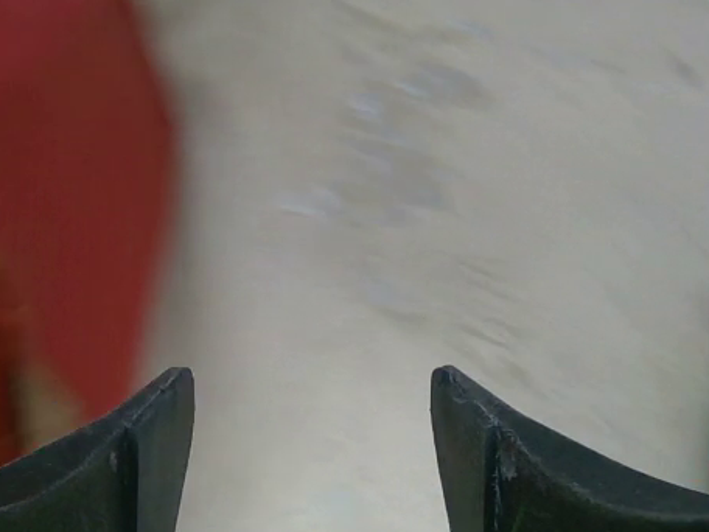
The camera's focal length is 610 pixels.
**Question:** Depth estimate for pixel (53, 372), please. Measure in centimeters.
**Answer:** 34.5 cm or so.

**Question:** how far pixel (516, 196) from pixel (675, 105)
Measure in centimeters.
**Answer:** About 14.2 cm apart.

**Question:** Taking 20 cm as the threshold, is pixel (375, 469) beyond it from the camera? Yes or no?
**Answer:** yes

